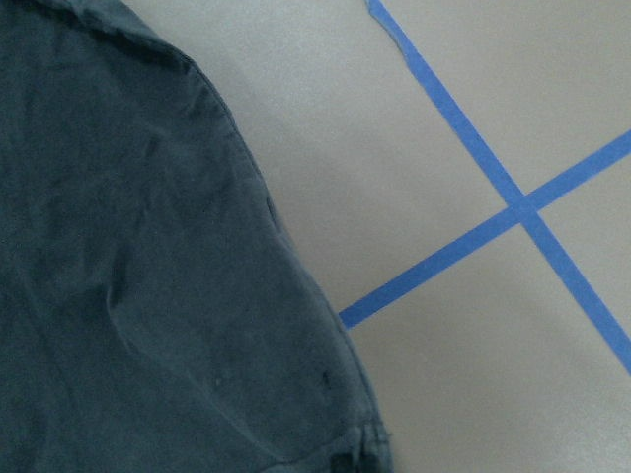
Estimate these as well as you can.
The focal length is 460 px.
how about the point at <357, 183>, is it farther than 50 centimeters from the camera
No.
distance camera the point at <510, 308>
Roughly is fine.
Estimated at 23 centimeters.
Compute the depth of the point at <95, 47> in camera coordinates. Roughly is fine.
It's about 28 centimeters away.
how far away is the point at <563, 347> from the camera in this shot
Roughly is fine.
It's roughly 22 centimeters from the lens.
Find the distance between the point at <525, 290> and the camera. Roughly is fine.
It's 23 centimeters away.
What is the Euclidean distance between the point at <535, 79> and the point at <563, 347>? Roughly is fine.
About 14 centimeters.
